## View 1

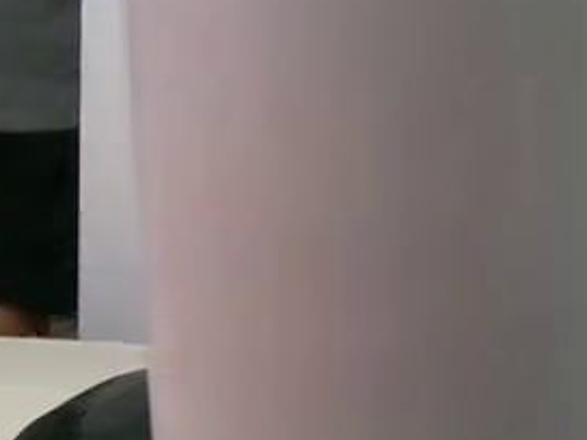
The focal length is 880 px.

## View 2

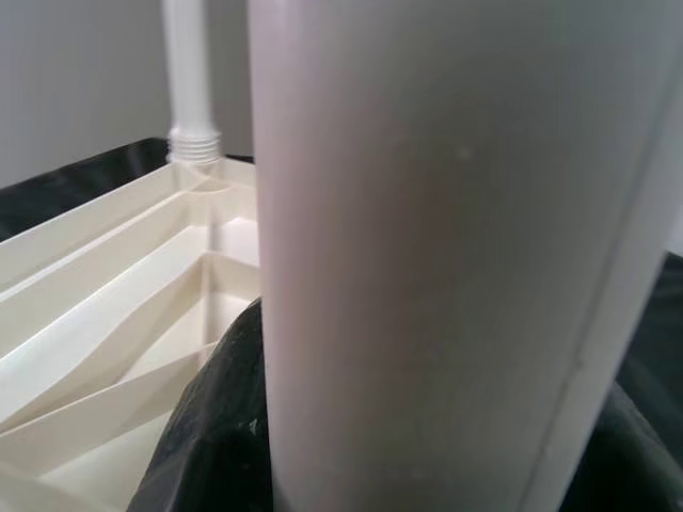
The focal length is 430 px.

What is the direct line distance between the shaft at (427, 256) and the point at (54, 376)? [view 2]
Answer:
around 227 millimetres
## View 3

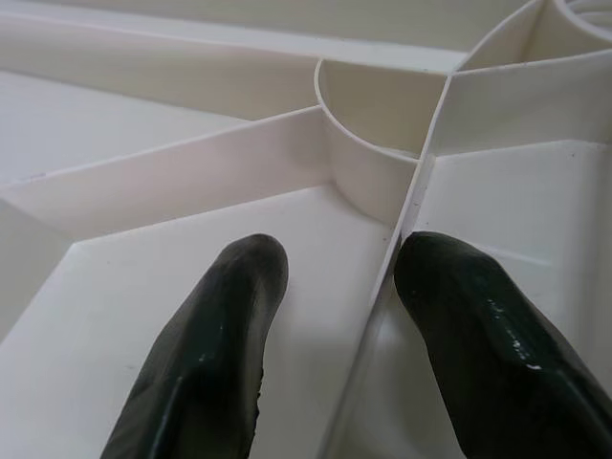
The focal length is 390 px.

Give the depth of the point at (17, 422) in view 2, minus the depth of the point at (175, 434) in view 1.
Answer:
124 millimetres
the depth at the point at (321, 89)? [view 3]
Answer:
around 122 millimetres
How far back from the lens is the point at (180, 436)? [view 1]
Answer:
around 60 millimetres
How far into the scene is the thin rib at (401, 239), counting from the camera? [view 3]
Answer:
around 101 millimetres
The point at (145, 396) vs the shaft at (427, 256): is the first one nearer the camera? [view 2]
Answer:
no
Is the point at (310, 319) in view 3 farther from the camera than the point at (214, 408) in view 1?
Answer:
yes
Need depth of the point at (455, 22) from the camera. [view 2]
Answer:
around 40 millimetres
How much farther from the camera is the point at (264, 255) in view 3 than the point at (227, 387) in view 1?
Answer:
31 millimetres
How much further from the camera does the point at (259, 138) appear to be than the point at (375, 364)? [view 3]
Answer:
around 31 millimetres
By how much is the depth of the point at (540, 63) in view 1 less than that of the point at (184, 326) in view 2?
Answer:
213 millimetres
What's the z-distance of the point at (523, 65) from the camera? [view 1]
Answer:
around 43 millimetres
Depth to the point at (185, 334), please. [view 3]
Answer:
around 62 millimetres
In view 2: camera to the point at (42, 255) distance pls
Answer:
around 278 millimetres
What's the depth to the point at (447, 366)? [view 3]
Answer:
around 73 millimetres
